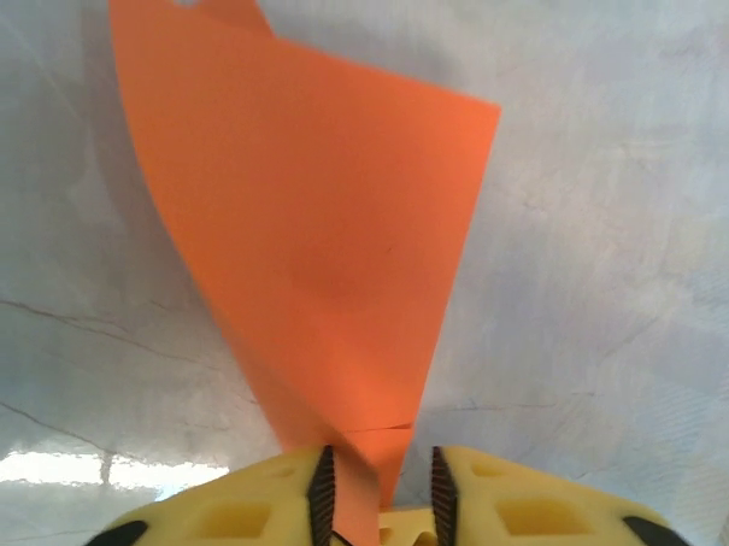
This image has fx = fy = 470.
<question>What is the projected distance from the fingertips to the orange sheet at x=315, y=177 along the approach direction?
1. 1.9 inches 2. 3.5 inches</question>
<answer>1.</answer>
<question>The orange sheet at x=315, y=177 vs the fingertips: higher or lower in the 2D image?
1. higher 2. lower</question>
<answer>1.</answer>
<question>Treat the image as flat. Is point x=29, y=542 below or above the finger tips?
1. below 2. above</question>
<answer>1.</answer>
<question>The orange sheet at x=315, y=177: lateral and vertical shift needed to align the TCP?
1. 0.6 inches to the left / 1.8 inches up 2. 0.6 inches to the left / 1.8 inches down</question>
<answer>1.</answer>
